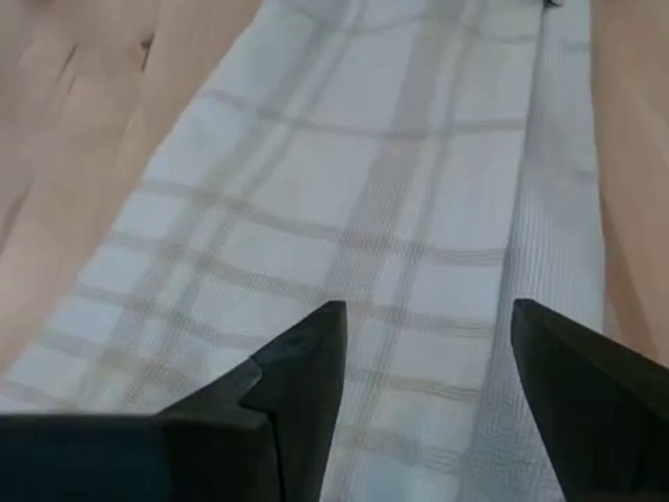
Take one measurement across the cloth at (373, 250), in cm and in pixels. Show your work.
True size ≈ 21.0 cm
Opposite edges: (98, 250), (601, 250)
Size in pixels = 601 - 98 = 503 px
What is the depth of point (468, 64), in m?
0.235
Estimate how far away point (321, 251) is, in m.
0.188
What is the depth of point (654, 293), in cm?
16.6
